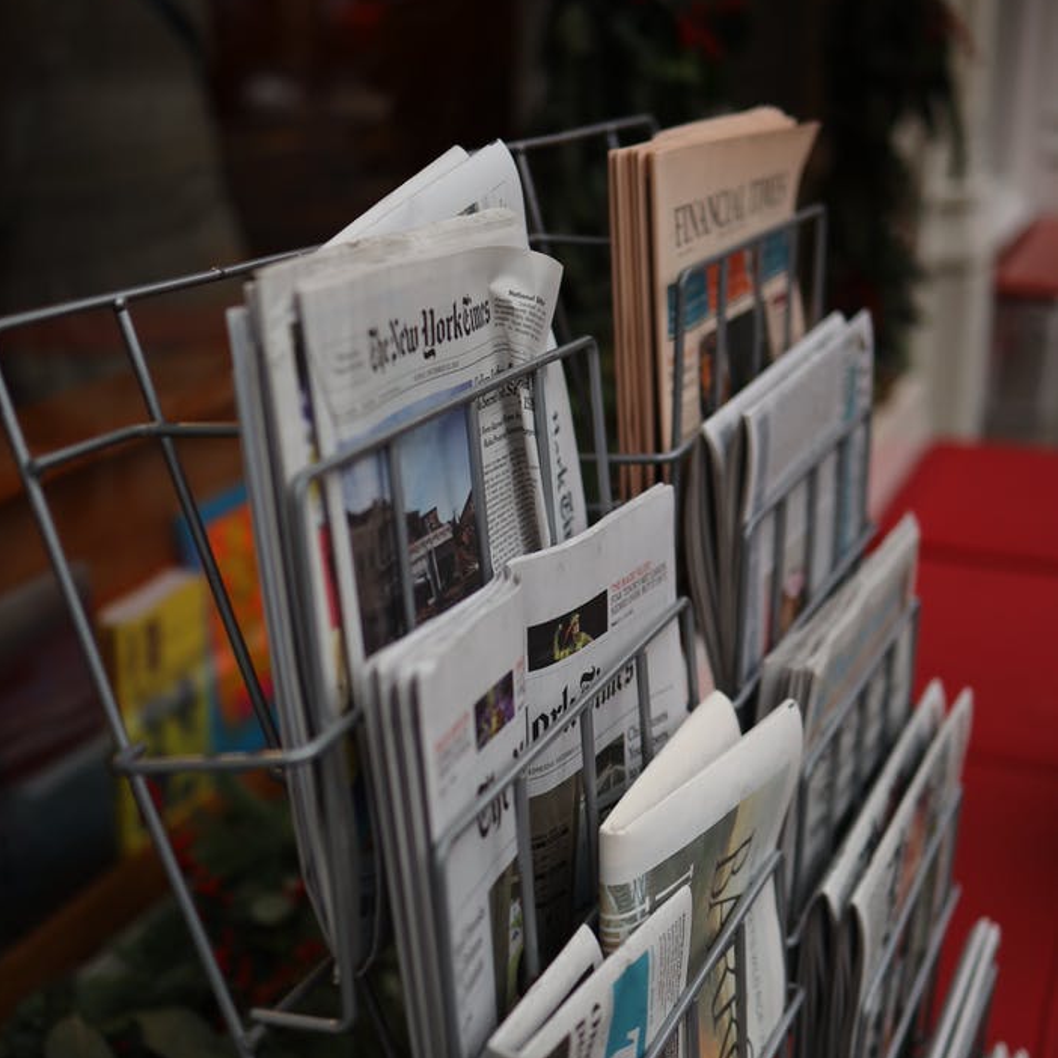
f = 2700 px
I'd like the real length of the folded newspaper located at (x=404, y=475), please. Use centimetres. Digits only. 33
Would you say the folded newspaper located at (x=404, y=475) or the book on shelf located at (x=30, y=761) is farther from the camera? book on shelf
What's the distance to the yellow book located at (x=160, y=688) from the camera position? Use centimetres. Digits only. 209
Judging from the image, how far is the book on shelf located at (x=30, y=761) from the folded newspaper located at (x=404, y=475)? Use centimetres. Digits only. 86
